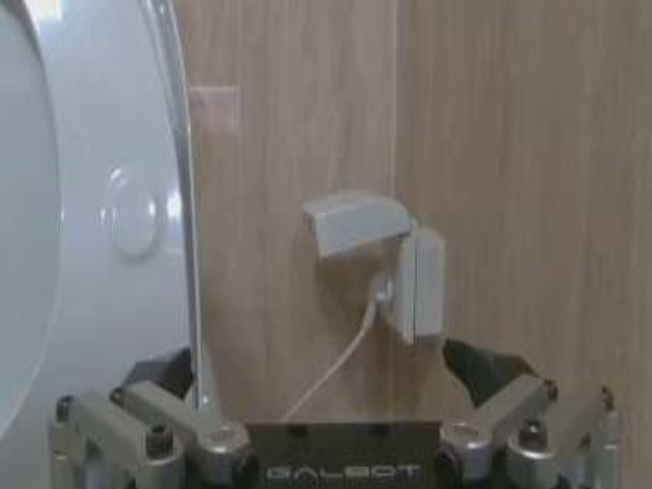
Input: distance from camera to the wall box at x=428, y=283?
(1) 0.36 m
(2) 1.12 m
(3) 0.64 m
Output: 3
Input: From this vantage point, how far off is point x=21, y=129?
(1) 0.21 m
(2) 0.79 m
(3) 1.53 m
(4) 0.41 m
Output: 4
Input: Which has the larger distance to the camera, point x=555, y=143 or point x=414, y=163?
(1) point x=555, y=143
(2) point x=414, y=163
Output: 2
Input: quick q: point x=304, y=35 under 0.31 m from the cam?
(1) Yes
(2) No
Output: 2
